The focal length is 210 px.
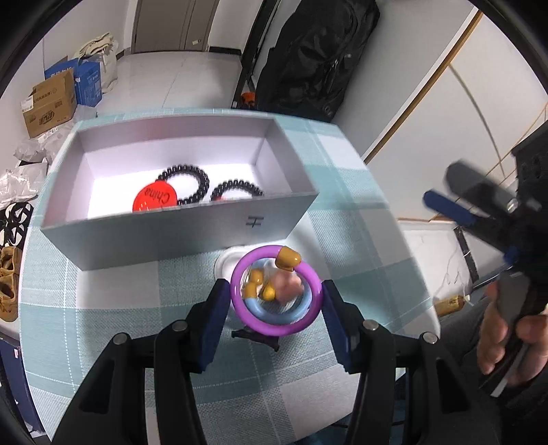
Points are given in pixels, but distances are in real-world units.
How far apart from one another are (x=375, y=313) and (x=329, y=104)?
1.415 ft

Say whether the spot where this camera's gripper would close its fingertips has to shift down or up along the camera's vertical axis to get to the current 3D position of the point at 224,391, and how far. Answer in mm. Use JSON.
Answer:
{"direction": "down", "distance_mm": 72}

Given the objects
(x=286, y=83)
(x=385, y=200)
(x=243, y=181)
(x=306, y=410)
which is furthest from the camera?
(x=286, y=83)

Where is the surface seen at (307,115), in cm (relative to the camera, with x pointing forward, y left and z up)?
(42.9, -7.7, 27.2)

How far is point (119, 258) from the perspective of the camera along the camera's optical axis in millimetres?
118

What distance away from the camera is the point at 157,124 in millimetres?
139

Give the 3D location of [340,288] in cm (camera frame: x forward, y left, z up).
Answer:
(18.1, -6.1, -5.0)

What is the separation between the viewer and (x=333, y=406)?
12.2cm

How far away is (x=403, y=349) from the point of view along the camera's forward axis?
60 mm

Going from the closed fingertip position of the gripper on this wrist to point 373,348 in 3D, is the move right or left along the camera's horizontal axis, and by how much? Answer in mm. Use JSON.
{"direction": "right", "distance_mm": 36}

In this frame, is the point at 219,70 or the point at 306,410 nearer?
the point at 306,410

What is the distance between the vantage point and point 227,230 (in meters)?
0.140

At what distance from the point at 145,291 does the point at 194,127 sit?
0.457 ft

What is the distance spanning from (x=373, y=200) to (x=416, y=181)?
445 millimetres

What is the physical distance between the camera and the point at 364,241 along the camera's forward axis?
0.220 m

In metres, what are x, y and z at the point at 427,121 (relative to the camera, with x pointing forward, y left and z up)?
(0.321, -0.336, 0.245)

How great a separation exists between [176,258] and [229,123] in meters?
0.124

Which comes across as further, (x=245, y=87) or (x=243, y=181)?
(x=245, y=87)

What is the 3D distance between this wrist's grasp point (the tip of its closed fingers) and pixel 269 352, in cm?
5.1

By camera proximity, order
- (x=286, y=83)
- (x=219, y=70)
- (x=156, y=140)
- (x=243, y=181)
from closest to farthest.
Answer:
(x=156, y=140) → (x=243, y=181) → (x=286, y=83) → (x=219, y=70)

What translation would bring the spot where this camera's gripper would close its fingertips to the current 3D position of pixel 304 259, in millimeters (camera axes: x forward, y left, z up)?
(54, -27, 12)

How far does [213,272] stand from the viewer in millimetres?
153

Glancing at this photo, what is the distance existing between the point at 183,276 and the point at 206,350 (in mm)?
86

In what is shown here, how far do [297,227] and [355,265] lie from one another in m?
0.069

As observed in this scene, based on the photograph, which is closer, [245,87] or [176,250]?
[176,250]

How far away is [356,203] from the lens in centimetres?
24.8

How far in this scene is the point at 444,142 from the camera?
1.248 ft
